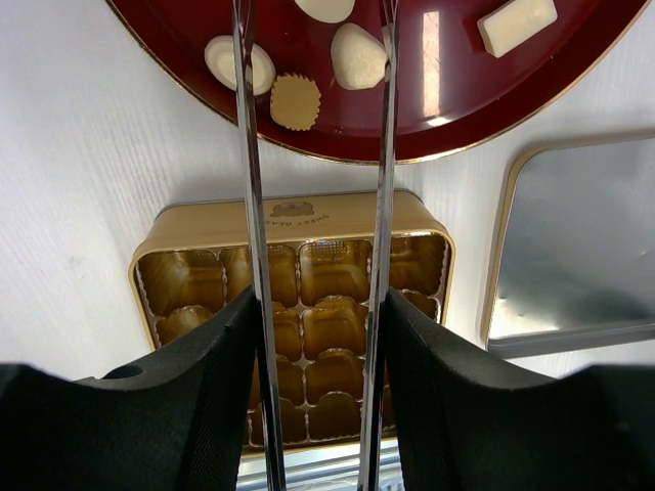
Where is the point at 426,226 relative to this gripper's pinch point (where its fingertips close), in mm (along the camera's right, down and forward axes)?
(57, -30, 72)

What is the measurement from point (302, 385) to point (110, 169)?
18.6 cm

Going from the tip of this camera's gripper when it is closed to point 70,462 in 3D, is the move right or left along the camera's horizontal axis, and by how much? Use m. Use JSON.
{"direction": "left", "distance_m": 0.023}

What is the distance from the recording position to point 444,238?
22.8 cm

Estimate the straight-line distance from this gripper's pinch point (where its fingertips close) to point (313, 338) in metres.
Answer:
0.128

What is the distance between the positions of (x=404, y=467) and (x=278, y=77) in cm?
18.4

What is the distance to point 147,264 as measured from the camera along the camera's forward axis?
21.9cm

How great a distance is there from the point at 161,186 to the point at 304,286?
0.356ft

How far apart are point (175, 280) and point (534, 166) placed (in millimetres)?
247

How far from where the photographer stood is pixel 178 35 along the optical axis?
0.677 ft

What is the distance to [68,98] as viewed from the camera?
0.716 feet

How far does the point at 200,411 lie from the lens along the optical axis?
71mm

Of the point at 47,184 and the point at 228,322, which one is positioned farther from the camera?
the point at 47,184

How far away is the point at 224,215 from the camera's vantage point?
0.240 meters

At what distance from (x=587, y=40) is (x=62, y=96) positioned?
0.292 metres

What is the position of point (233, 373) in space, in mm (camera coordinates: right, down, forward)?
(-23, 30, 97)

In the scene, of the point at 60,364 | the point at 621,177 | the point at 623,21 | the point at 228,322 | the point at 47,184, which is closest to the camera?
the point at 228,322

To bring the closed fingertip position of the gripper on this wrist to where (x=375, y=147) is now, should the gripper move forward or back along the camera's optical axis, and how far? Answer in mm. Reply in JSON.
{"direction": "forward", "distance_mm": 88}

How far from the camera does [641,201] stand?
295mm

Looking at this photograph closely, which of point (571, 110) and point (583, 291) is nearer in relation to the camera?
point (571, 110)

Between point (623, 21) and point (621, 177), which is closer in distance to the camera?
point (623, 21)

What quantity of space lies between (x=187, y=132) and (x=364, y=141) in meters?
0.105

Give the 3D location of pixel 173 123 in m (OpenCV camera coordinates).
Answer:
(-0.090, -0.072, 0.231)

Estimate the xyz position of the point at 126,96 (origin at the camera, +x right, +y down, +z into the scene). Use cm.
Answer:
(-11.2, -8.4, 22.2)

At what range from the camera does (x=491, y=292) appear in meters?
0.316

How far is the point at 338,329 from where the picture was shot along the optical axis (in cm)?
27.9

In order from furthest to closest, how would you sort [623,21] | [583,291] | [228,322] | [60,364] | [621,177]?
[583,291] → [60,364] → [621,177] → [623,21] → [228,322]
